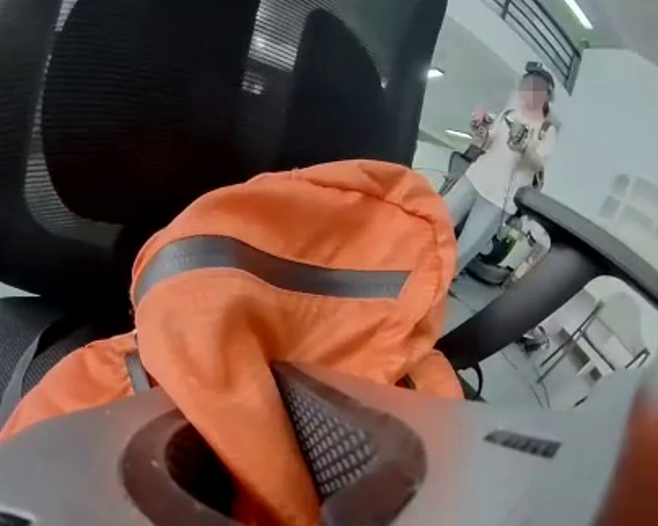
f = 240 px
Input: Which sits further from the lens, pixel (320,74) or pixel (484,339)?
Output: pixel (484,339)
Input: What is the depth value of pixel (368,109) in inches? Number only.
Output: 9.4
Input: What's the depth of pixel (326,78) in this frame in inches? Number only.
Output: 7.7
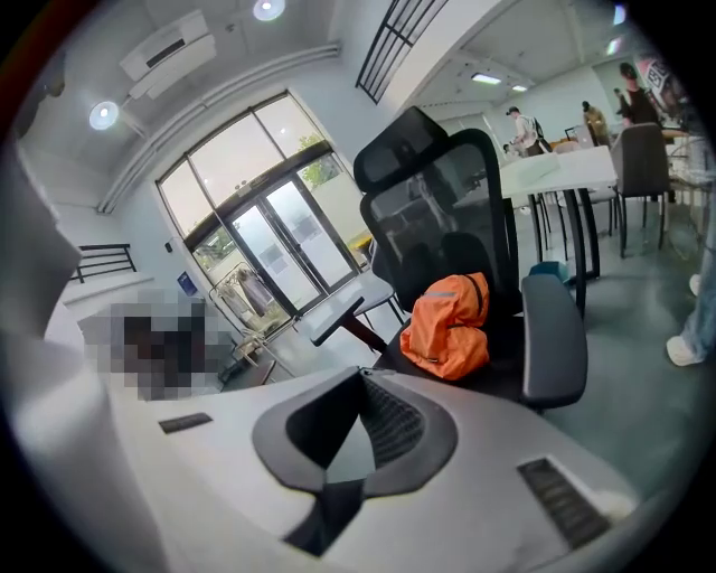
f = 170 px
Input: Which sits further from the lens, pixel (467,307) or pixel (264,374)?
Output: pixel (264,374)
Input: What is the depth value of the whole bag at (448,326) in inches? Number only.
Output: 16.8
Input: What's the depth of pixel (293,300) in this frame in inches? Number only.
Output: 123.8
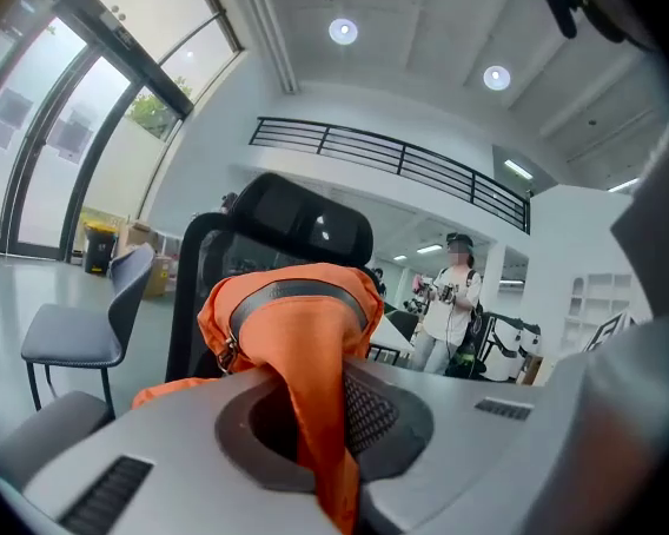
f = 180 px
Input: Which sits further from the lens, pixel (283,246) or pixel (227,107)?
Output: pixel (227,107)
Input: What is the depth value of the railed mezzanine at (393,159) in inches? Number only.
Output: 109.5
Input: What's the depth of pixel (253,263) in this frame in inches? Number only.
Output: 14.4
